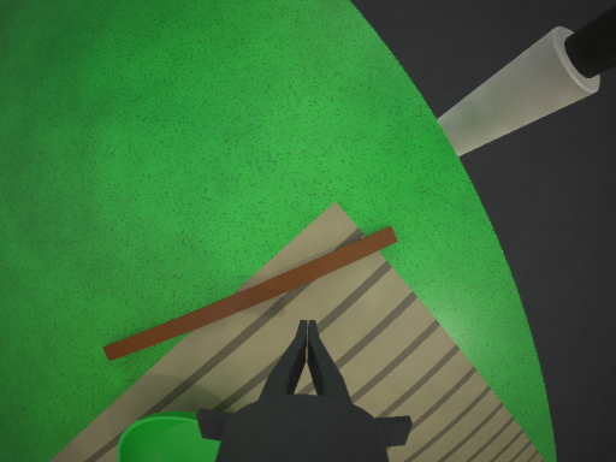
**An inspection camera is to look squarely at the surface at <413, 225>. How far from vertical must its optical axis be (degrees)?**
0 degrees.

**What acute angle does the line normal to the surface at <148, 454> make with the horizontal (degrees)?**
48 degrees.

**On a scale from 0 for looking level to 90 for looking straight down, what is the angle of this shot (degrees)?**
86 degrees.

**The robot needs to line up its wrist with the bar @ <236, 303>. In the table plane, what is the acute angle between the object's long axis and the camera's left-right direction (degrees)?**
24 degrees.

